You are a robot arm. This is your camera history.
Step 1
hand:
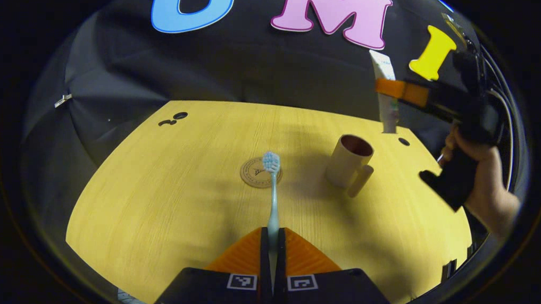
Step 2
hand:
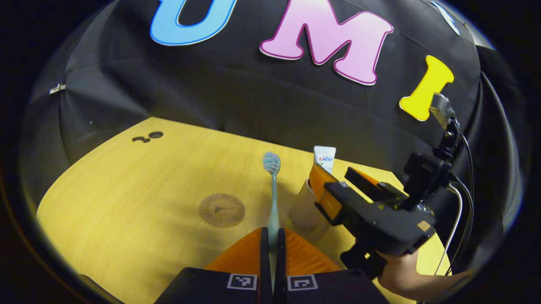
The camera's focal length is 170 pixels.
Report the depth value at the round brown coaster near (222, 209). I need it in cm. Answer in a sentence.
The distance between the lens and the round brown coaster near (222, 209) is 30.4 cm.
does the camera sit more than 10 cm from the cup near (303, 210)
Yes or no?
yes
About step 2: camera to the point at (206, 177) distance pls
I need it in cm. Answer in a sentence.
The point at (206, 177) has a depth from the camera of 38.0 cm.
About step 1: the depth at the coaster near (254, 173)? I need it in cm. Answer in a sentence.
The estimated depth of the coaster near (254, 173) from the camera is 35.8 cm.
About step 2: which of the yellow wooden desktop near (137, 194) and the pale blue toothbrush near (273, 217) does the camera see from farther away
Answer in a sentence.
Between the yellow wooden desktop near (137, 194) and the pale blue toothbrush near (273, 217), the one lying at greater depth is the yellow wooden desktop.
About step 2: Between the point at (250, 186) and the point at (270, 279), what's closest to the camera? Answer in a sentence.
Comparing how far the point at (250, 186) and the point at (270, 279) are from the camera, the nearer is the point at (270, 279).
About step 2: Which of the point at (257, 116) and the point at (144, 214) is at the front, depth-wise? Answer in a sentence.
Of the point at (257, 116) and the point at (144, 214), the camera is closer to the point at (144, 214).
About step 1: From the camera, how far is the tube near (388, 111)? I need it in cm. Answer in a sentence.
Seen from the camera, the tube near (388, 111) lies at a depth of 17.8 cm.
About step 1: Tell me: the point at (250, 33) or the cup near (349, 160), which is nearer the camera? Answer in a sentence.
Between the point at (250, 33) and the cup near (349, 160), the one more in the foreground is the cup near (349, 160).
